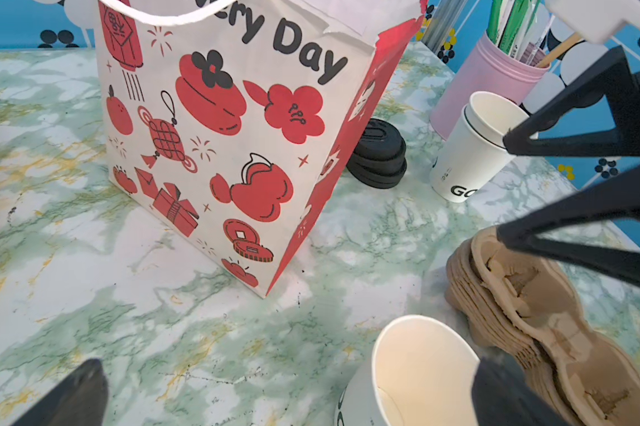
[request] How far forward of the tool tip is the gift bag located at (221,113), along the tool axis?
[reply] 18.0 centimeters
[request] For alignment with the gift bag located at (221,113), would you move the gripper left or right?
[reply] Left
